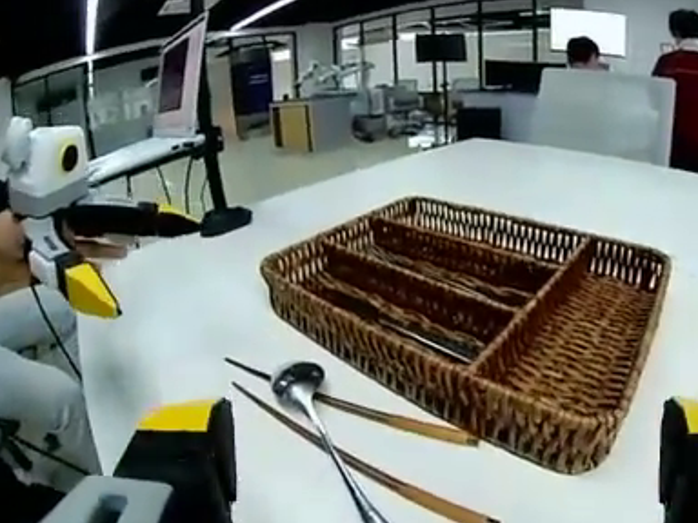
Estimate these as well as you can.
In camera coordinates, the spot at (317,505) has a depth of 201 mm.
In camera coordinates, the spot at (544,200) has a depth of 609 mm.
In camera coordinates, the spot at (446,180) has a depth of 766 mm.
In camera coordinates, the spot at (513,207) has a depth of 595 mm.
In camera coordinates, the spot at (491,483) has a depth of 195 mm.
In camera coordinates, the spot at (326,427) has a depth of 261 mm.
